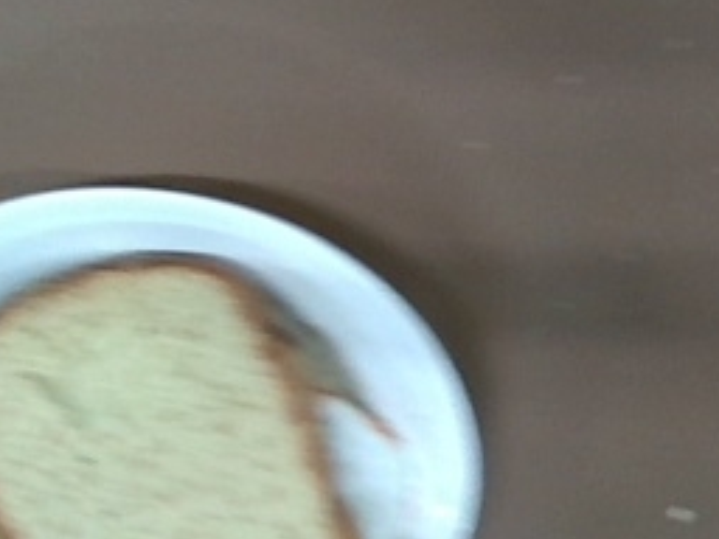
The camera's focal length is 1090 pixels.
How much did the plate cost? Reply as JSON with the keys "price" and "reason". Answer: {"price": null, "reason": "The photo can't show what the plate cost."}
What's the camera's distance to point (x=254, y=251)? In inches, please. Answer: 13.9
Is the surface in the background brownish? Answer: Yes, the background surface is a brownish colour.
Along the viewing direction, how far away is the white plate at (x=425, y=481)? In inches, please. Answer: 15.5
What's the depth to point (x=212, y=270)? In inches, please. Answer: 13.9
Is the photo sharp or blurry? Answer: Blurry
